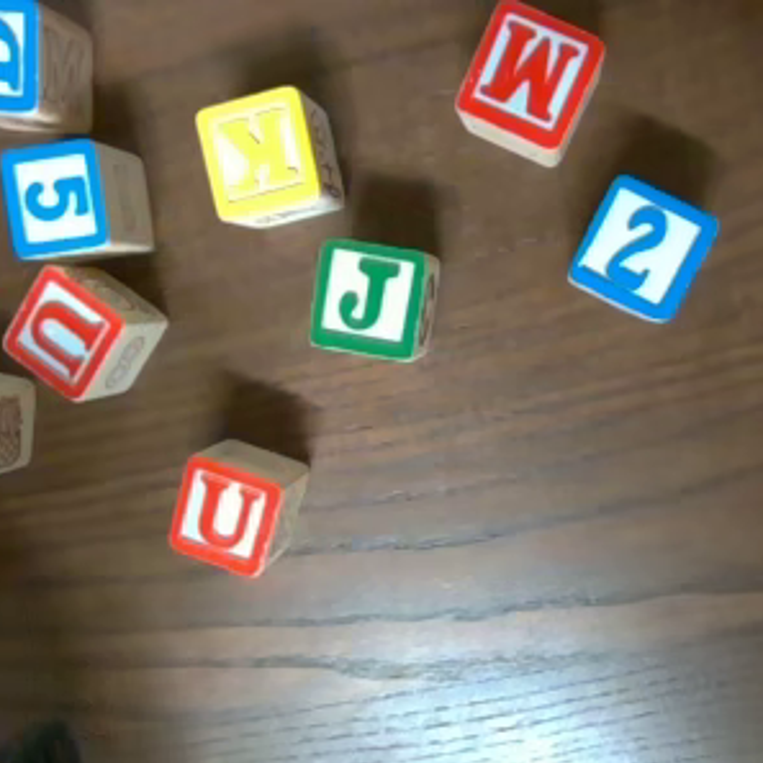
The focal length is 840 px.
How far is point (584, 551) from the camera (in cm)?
26.4
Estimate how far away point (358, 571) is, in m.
0.276
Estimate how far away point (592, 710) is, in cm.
27.4
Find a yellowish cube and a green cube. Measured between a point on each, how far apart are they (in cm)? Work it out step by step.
Yellowish cube: at (265, 129), depth ≈ 22.5 cm
Green cube: at (373, 281), depth ≈ 22.8 cm
Gap across the image ≈ 5.0 cm
Depth gap = 22.8 - 22.5 = 0.3 cm
Straight-line distance = sqrt(gap across the image^2 + depth gap^2) = sqrt(5.0^2 + 0.3^2) = 5.0 cm
